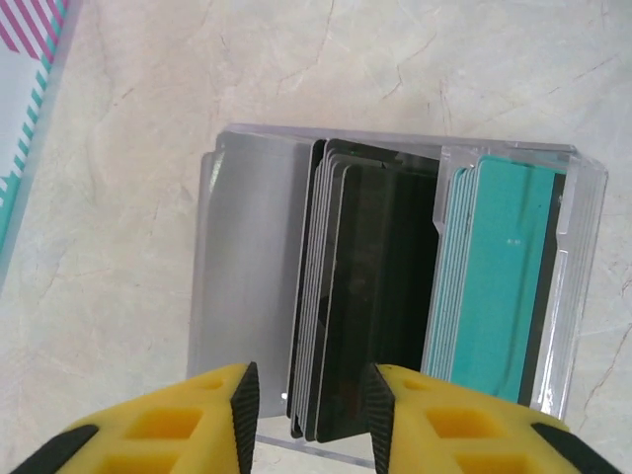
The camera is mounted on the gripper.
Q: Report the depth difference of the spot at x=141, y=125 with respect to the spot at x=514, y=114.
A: My estimate is 3 inches.
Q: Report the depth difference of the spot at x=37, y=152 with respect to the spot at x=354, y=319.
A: My estimate is 5 inches.
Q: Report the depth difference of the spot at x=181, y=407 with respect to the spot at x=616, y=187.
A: My estimate is -3 inches.
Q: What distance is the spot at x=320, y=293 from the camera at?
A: I'd say 4 inches.
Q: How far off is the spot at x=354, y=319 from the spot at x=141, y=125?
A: 7 inches
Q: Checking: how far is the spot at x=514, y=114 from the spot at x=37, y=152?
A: They're about 11 inches apart.
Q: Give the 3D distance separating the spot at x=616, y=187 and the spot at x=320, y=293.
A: Straight line: 4 inches.
